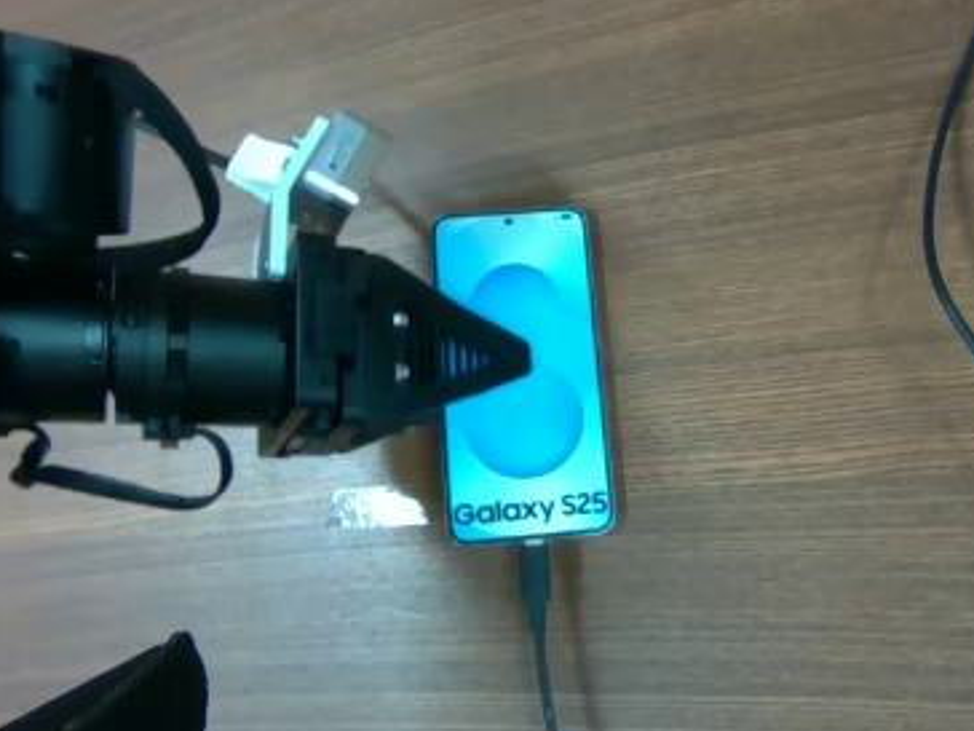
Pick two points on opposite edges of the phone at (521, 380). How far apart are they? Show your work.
Actual span ~ 14.1 cm
Endpoints: (507, 213), (535, 536)
Apparent span = sqrt((535 - 507)**2 + (536 - 213)**2) = 324 px
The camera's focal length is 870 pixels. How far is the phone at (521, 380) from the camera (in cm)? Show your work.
Depth = focal length * actual span / apparent span = 870 * 14.1 / 324 = 37.9 cm
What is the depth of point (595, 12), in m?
0.42
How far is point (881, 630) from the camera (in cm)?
32.7
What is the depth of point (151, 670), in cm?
8.5
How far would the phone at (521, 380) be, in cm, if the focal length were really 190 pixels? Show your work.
Depth = focal length * actual span / apparent span = 190 * 14.1 / 324 = 8.3 cm
